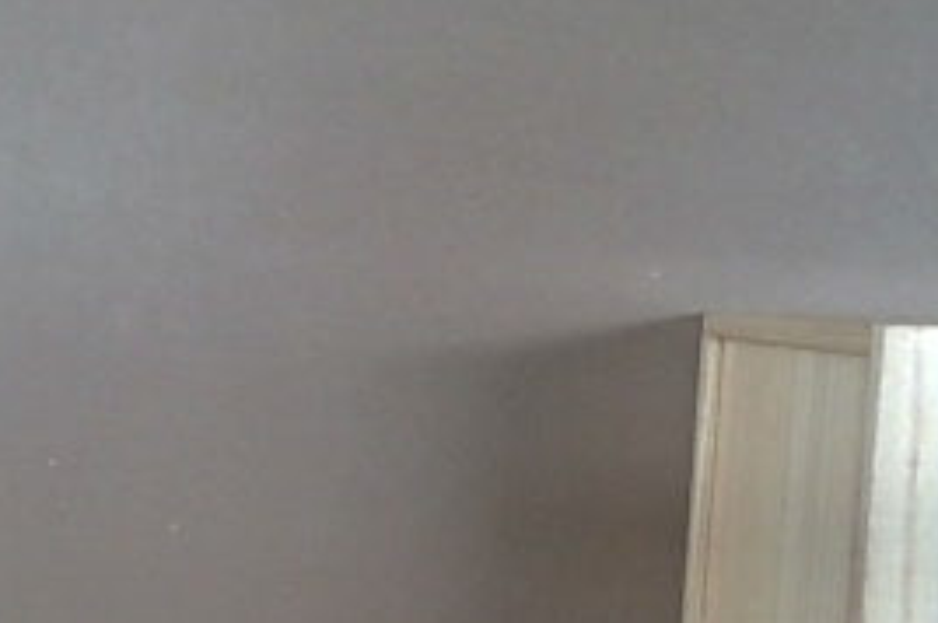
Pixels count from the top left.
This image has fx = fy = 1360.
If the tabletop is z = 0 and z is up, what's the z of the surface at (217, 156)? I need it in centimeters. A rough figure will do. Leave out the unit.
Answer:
0
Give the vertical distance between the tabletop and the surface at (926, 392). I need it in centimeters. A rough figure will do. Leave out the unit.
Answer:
22
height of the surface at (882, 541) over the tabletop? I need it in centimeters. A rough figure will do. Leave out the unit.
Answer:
22
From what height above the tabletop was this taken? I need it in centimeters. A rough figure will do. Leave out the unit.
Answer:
65
